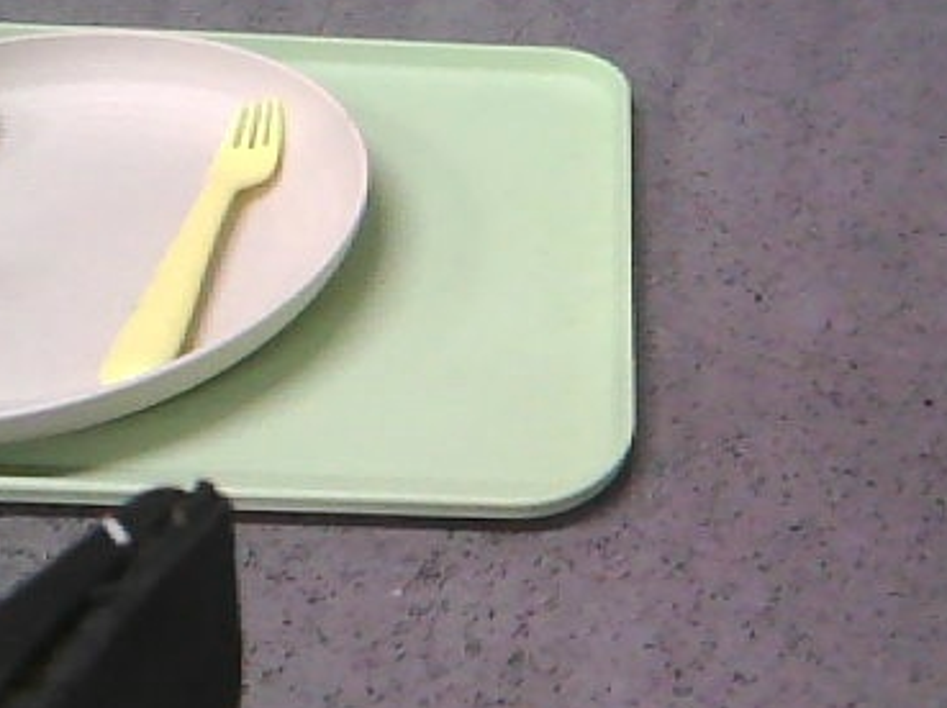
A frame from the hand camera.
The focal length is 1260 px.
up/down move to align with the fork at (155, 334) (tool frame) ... down: 11cm
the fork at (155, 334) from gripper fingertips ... 33cm
